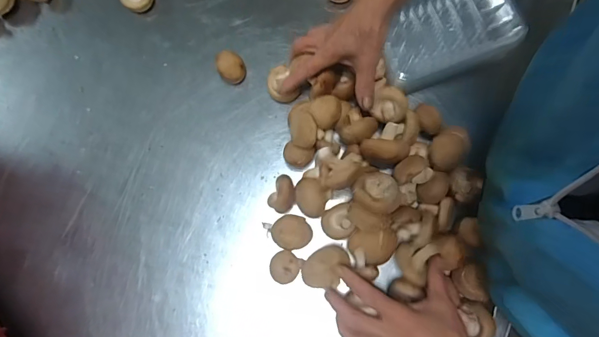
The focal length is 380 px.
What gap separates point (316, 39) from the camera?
1.537 ft

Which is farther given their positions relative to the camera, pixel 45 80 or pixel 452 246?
pixel 45 80

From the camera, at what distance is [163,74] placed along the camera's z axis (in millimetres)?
538

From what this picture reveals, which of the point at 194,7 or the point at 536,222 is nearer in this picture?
the point at 536,222

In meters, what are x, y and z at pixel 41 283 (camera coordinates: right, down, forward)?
(-0.334, 0.149, 0.501)

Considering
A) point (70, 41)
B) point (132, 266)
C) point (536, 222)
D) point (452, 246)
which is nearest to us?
point (536, 222)

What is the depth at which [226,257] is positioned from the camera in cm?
49.3

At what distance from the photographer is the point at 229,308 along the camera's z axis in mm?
481

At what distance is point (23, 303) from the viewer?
0.499m

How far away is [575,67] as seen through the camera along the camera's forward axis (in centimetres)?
24.3

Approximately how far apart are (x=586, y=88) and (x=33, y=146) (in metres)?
0.611

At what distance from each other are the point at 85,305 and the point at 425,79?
522mm

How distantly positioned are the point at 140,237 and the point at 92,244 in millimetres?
64

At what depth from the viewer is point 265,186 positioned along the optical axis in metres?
0.507

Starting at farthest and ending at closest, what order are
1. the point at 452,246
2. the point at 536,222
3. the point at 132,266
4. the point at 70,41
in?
the point at 70,41
the point at 132,266
the point at 452,246
the point at 536,222

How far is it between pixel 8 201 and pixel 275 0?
1.491 ft

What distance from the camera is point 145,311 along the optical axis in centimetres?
48.6

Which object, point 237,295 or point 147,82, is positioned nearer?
point 237,295

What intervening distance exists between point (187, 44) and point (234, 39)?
68 mm

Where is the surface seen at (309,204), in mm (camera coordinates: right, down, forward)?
(13, 45, 482)

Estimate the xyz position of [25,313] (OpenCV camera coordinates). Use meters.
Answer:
(-0.351, 0.185, 0.497)

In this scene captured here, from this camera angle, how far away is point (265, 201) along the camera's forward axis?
0.504m

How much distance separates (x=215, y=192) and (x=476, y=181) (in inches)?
13.12
